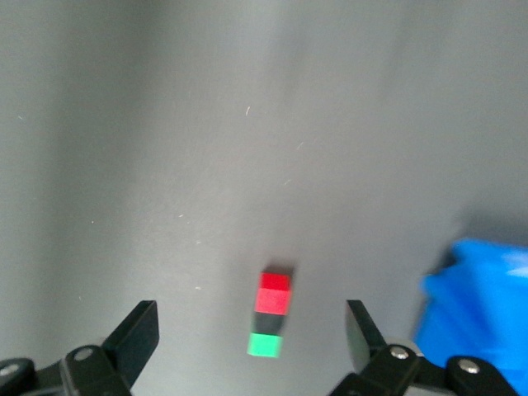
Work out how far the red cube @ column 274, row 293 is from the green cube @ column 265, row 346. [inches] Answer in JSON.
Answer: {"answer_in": 3}
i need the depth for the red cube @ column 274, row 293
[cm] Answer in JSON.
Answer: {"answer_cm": 39}
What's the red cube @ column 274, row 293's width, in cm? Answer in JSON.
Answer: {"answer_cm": 4}
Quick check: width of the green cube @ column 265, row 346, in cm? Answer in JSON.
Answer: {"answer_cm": 4}
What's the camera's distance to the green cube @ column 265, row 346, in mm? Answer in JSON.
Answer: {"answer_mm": 422}
